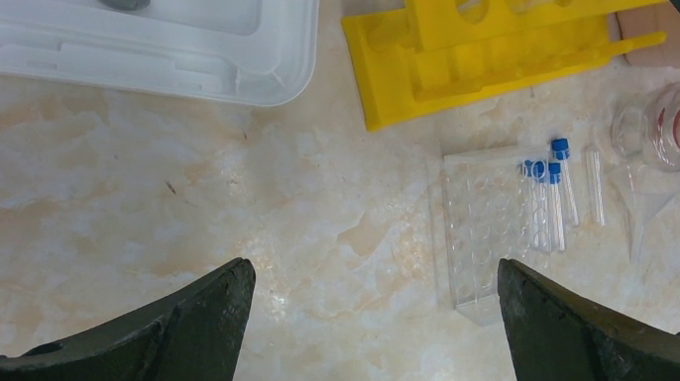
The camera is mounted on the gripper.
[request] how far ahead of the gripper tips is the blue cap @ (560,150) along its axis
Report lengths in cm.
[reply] 20.2
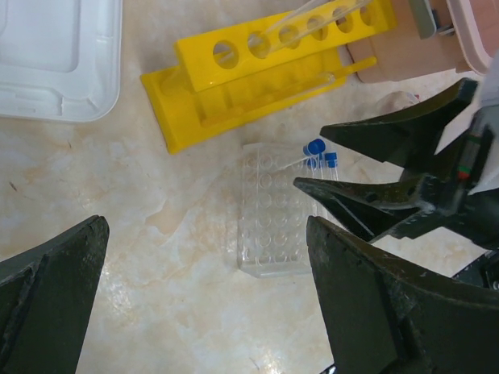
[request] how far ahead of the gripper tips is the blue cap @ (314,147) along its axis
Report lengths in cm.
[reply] 13.2
